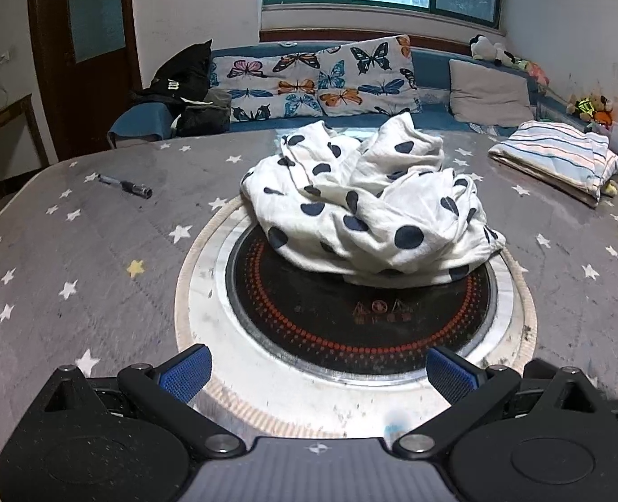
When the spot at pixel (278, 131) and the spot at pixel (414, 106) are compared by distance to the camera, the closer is the spot at pixel (278, 131).
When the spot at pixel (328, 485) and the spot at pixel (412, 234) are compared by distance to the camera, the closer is the spot at pixel (328, 485).
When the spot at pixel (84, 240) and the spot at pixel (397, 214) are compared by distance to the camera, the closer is the spot at pixel (397, 214).
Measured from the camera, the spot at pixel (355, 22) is 206.6 cm away.
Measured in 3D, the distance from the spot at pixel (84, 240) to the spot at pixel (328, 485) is 38.0 cm.
